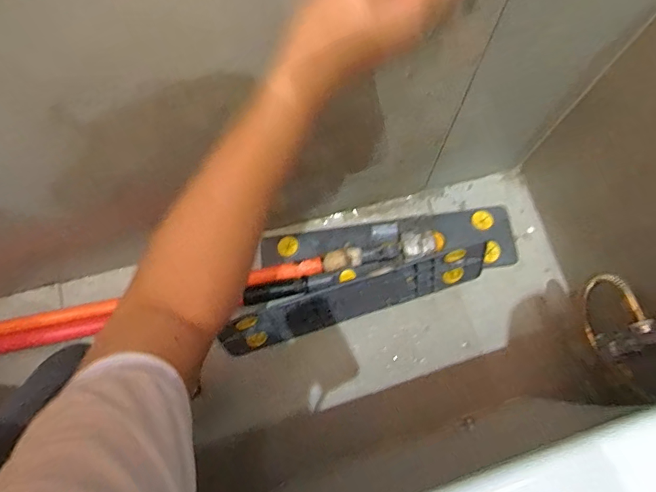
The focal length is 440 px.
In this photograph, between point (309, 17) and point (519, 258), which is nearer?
point (309, 17)

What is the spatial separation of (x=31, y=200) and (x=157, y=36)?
26.4 cm

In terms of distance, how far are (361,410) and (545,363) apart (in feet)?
0.931

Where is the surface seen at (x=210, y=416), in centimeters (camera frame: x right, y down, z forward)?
(-16.7, 24.4, 62.3)

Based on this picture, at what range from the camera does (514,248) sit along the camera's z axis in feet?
2.210

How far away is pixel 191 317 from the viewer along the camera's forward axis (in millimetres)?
325

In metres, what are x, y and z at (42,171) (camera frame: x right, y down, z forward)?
(-0.261, -0.068, 0.401)

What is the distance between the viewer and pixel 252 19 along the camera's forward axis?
28.8 centimetres

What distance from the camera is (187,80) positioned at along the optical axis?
0.330 metres

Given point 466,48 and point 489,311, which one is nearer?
point 466,48

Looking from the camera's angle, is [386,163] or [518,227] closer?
[386,163]

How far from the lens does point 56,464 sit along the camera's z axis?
205 millimetres

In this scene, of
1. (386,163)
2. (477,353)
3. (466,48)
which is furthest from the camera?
(477,353)

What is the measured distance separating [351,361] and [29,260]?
467mm

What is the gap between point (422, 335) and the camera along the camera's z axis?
648 millimetres

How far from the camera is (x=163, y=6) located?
26.5 cm

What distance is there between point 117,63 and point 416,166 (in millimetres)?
400

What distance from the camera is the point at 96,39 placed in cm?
27.3

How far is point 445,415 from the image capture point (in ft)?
2.001

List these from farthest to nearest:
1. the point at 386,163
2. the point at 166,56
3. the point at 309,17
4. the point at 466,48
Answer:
1. the point at 386,163
2. the point at 466,48
3. the point at 166,56
4. the point at 309,17

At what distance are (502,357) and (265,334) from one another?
35.7 cm

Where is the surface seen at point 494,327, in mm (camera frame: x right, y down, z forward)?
(246, 119, 642)

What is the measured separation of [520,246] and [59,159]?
61.1cm
